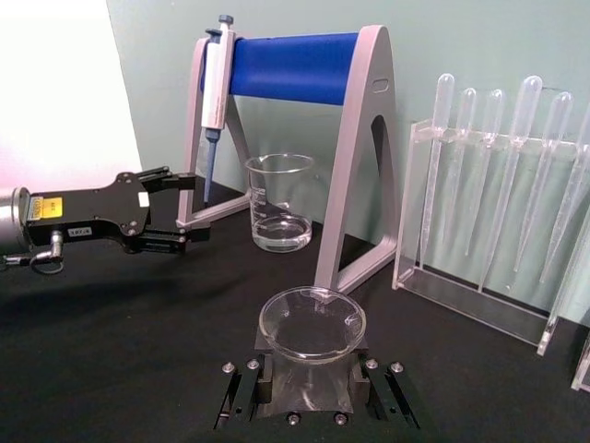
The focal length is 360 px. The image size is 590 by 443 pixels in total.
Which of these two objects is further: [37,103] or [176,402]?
[37,103]

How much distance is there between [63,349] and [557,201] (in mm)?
488

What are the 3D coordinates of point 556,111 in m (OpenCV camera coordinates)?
(0.203, -0.085, 0.277)

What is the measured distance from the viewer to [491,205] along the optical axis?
15.03 inches

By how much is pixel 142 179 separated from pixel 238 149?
0.859 feet

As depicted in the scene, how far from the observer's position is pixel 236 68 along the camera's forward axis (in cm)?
45.6

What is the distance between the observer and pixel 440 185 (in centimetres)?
41.0

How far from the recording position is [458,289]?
399mm

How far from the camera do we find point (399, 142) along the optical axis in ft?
1.434

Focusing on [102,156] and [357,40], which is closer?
[357,40]

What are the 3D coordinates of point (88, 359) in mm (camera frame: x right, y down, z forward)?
(-185, 125, 327)

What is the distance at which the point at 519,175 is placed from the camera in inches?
13.98

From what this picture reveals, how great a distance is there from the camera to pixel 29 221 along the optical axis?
0.294m

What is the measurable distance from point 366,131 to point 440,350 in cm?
21.6

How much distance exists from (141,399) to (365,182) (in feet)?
1.180

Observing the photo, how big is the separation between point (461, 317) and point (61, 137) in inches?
37.93

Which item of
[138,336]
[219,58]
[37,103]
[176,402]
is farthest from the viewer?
[37,103]

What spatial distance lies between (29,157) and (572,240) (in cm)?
105.2

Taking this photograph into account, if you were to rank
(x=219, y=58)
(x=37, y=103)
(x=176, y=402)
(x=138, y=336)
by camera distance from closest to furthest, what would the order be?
(x=176, y=402), (x=138, y=336), (x=219, y=58), (x=37, y=103)

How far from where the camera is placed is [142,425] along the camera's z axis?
0.881 ft

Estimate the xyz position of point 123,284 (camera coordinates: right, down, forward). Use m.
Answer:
(-0.203, 0.075, 0.432)

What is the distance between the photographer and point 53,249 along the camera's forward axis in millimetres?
290

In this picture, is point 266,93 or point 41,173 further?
point 41,173
